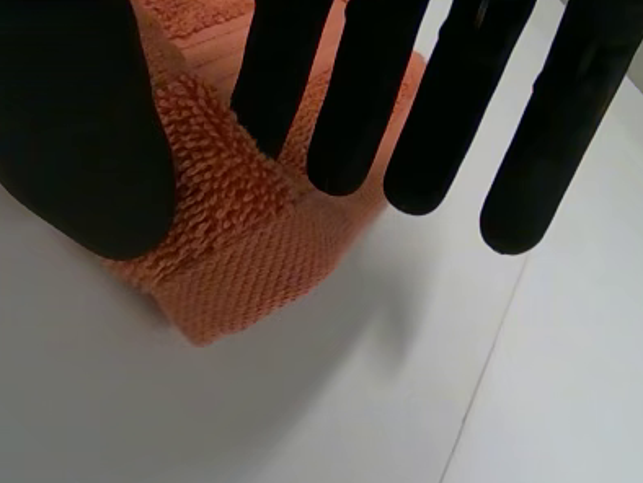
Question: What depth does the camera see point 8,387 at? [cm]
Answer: I'd estimate 10.7 centimetres.

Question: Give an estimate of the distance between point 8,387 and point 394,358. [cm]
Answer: Looks like 9.9 centimetres.

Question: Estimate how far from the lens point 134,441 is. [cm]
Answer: It's 11.6 centimetres away.

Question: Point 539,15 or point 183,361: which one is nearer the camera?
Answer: Pretty sure it's point 183,361.

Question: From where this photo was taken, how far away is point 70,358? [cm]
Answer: Approximately 11.7 centimetres.

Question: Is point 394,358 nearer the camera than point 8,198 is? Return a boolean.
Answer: false

